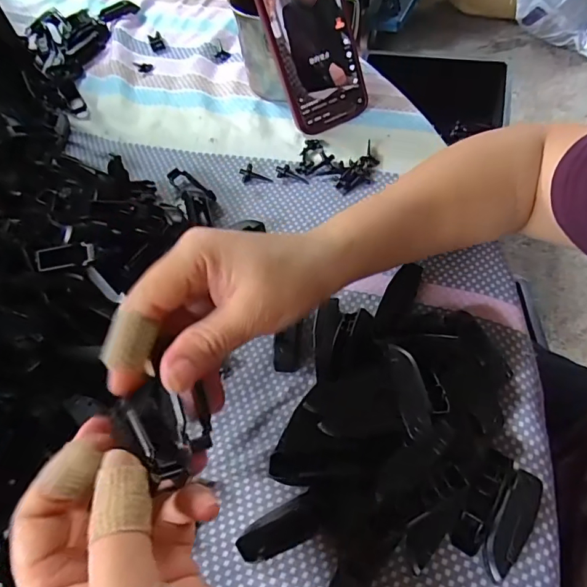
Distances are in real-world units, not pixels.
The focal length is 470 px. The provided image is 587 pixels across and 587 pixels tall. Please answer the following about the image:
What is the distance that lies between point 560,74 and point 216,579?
2.035 metres

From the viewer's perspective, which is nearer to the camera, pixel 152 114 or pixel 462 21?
pixel 152 114

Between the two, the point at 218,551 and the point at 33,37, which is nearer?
the point at 218,551

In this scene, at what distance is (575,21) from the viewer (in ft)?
5.400

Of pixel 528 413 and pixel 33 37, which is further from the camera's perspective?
pixel 33 37

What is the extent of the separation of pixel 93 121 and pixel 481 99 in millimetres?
1187

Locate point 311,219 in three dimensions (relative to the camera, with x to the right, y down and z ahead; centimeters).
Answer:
(1.5, -6.2, 38.4)

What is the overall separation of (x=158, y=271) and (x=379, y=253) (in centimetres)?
13.0

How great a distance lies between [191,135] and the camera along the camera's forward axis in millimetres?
451

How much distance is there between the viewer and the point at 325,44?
401 millimetres

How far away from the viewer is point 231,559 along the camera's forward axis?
26.8 centimetres

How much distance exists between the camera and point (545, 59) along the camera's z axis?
1.724 metres

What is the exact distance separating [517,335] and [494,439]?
7.3 centimetres

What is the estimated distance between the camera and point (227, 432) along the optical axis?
0.995 ft

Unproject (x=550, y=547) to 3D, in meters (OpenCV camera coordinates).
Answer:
(0.137, 0.134, 0.248)

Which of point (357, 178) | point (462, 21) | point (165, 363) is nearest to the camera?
point (165, 363)

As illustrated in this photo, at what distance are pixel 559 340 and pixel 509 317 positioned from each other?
0.974m

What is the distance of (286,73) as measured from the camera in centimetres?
39.8

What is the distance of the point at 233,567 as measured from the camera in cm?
26.6

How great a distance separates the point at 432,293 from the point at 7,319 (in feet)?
0.924

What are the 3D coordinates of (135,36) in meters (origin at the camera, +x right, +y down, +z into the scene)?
(-0.193, -0.316, 0.566)

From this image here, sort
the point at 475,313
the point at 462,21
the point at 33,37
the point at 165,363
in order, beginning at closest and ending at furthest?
the point at 165,363 → the point at 475,313 → the point at 33,37 → the point at 462,21

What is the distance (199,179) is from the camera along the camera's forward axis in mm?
423
